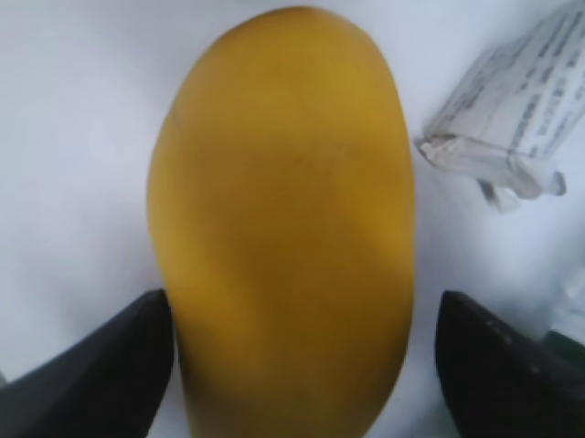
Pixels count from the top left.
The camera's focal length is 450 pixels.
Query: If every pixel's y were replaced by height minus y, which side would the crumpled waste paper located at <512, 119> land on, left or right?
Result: right
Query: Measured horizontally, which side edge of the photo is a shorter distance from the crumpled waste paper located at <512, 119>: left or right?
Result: right
